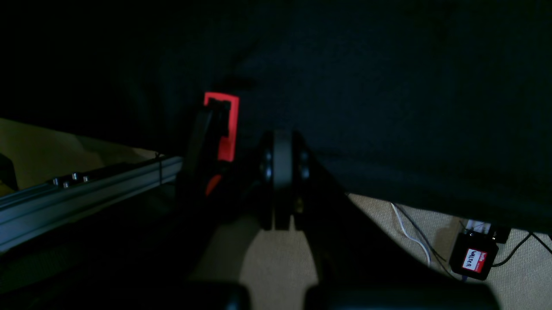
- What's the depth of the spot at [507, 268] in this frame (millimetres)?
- The camera is 723 millimetres from the spot at [507, 268].
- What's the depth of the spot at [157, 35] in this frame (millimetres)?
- The camera is 219 millimetres from the spot at [157, 35].
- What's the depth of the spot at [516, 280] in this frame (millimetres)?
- The camera is 722 millimetres from the spot at [516, 280].
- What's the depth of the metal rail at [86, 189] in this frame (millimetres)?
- The camera is 472 millimetres from the metal rail at [86, 189].
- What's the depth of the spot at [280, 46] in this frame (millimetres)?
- The camera is 173 millimetres from the spot at [280, 46].
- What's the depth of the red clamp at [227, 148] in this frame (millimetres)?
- The camera is 204 millimetres from the red clamp at [227, 148].
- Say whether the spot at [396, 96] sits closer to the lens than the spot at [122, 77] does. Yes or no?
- yes
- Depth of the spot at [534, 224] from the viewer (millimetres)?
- Close to 133 millimetres.
